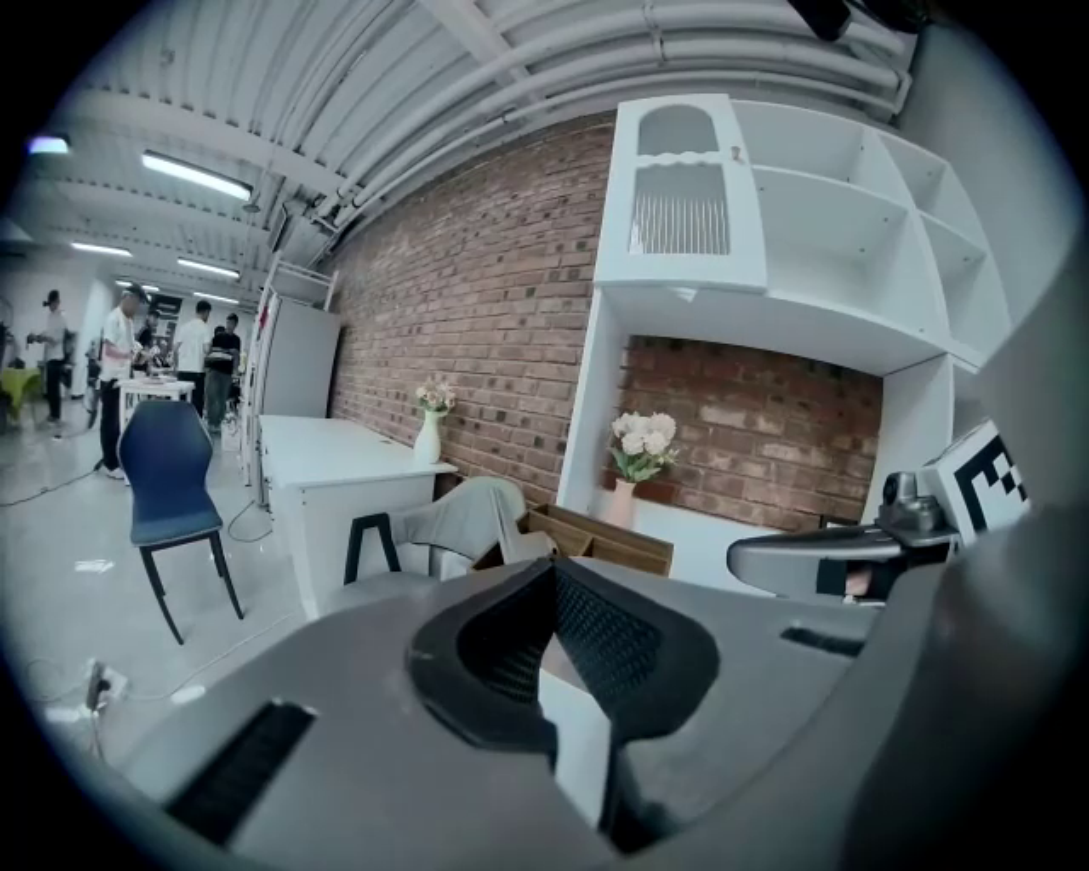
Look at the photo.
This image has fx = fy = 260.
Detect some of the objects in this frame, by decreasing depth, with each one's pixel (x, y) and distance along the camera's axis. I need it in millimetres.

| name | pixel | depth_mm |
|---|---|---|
| white vase | [427, 443] | 922 |
| white flower bouquet | [434, 397] | 876 |
| grey chair | [473, 516] | 788 |
| pink vase | [620, 511] | 568 |
| white flower bouquet | [644, 449] | 484 |
| wooden drawer box | [575, 535] | 306 |

